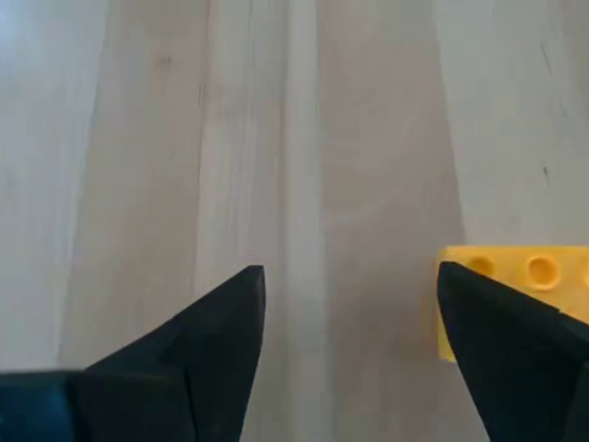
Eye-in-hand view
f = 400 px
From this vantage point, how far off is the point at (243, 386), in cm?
The point at (243, 386) sits 8.6 centimetres from the camera.
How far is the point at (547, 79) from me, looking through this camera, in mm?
The distance between the lens and the point at (547, 79) is 143 millimetres.
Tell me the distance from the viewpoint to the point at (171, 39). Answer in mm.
From the viewpoint of this photo, the point at (171, 39) is 178 millimetres away.
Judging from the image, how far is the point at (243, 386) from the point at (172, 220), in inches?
The vector from the point at (243, 386) to the point at (172, 220) has a length of 3.3 inches.
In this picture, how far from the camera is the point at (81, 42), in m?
The camera is separated from the point at (81, 42) by 0.186 metres.
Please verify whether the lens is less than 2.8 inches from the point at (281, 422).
no
